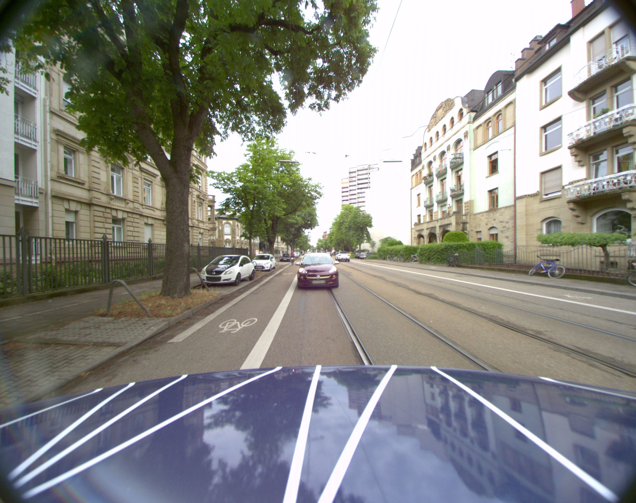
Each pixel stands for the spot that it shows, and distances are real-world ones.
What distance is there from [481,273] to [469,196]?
45.9 ft

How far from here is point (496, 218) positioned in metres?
21.3

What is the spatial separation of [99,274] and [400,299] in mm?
11567

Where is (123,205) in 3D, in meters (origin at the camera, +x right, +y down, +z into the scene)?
(-14.77, -3.62, 16.87)

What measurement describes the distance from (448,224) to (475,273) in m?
13.1

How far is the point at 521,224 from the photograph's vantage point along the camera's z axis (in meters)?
18.6

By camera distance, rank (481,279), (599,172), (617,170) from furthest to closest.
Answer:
1. (617,170)
2. (599,172)
3. (481,279)

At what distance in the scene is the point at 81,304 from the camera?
22.8ft

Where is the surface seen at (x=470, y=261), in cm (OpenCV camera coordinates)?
(1282, 61, 1892)

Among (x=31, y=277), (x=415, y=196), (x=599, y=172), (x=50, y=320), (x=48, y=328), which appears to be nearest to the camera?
(x=48, y=328)

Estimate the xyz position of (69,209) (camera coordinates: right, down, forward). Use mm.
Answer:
(-14753, -2639, 13178)

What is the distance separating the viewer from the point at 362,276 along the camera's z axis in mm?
14178

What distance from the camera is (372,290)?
9.13 metres

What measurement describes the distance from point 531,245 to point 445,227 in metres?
8.68

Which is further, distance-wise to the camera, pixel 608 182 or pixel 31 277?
pixel 608 182

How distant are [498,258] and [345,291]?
1544 centimetres

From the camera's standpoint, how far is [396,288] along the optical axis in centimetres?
948

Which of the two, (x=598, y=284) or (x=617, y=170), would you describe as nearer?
(x=598, y=284)

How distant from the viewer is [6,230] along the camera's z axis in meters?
10.4

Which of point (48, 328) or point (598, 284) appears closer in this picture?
point (48, 328)

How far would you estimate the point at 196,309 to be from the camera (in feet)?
21.2

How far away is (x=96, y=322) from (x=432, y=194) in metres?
35.8

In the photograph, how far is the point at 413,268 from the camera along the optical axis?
2006 centimetres
